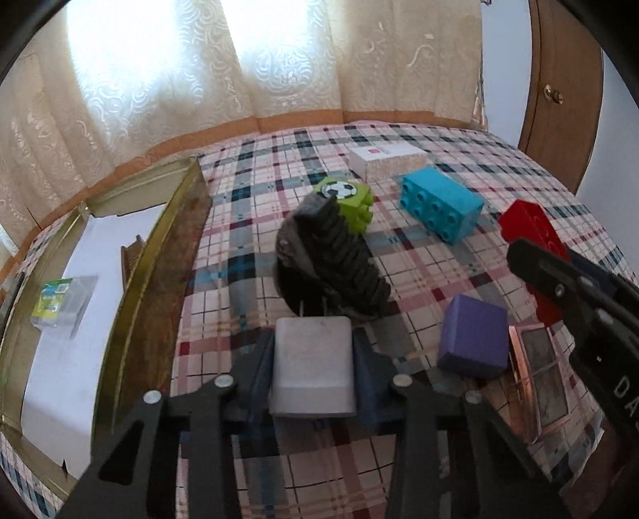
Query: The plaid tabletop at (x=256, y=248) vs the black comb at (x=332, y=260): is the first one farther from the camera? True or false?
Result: true
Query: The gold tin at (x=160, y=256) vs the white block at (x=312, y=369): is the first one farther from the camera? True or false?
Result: true
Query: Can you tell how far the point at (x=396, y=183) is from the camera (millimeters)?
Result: It's about 233 millimeters away.
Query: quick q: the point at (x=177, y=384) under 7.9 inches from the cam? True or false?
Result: true
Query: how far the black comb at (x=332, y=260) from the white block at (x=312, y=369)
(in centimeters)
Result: Around 4.9 centimeters.
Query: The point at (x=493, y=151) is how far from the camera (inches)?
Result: About 12.5 inches.
